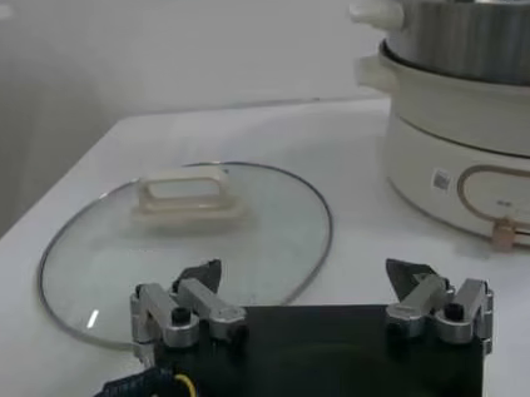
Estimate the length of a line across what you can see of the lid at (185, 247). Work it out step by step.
Actual size: about 27.9 cm
Endpoints: (38, 289), (327, 208)
Apparent size = sqrt((327 - 38)^2 + (289 - 208)^2) = 300 px
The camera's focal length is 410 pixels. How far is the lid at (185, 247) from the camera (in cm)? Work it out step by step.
Distance from the camera = focal length * actual size / apparent size = 410 * 27.9 / 300 = 38.1 cm
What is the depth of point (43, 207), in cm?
48.9
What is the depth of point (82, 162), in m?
0.595
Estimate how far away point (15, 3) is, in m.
0.675
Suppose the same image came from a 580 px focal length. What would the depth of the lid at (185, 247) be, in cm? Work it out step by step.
Distance from the camera = focal length * actual size / apparent size = 580 * 27.9 / 300 = 53.9 cm
